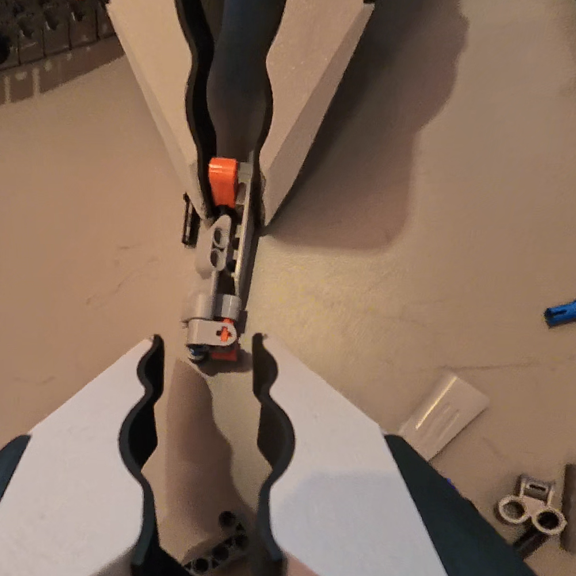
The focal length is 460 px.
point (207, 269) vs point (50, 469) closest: point (50, 469)
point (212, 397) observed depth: 15.9 cm
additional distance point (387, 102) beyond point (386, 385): 2.7 cm
